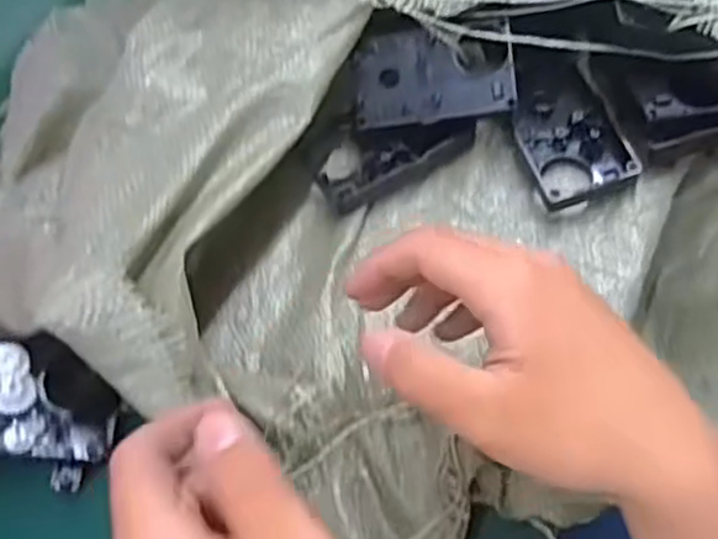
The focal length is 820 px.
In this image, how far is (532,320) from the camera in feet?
0.986

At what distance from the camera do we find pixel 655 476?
0.972 ft

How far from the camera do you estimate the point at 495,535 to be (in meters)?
0.401

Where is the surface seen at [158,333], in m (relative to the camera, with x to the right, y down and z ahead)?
(-0.094, 0.030, 0.405)

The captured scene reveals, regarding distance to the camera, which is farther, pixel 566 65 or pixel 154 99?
pixel 566 65

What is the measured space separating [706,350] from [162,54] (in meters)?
0.402

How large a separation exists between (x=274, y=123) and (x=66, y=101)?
172 millimetres

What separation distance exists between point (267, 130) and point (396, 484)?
0.201 meters

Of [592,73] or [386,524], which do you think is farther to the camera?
[592,73]

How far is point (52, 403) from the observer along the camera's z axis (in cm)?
45.1

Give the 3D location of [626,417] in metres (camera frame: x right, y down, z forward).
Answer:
(0.098, 0.054, 0.294)

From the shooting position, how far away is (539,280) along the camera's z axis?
1.024 feet

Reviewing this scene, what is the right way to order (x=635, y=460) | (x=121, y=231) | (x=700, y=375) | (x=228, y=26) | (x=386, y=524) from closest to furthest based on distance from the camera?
(x=635, y=460) < (x=386, y=524) < (x=121, y=231) < (x=228, y=26) < (x=700, y=375)

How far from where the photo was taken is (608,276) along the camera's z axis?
45.9 cm

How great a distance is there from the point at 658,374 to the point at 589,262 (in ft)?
0.548

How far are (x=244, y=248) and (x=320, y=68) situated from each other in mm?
117

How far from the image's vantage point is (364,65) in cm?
50.0

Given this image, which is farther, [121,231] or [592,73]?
[592,73]

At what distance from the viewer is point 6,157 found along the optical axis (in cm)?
53.7

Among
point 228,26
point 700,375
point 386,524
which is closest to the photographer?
point 386,524

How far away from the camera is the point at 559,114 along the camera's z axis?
0.514 metres

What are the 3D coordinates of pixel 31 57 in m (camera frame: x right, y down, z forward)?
(-0.211, -0.139, 0.551)

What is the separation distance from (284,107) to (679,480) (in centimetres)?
28.2
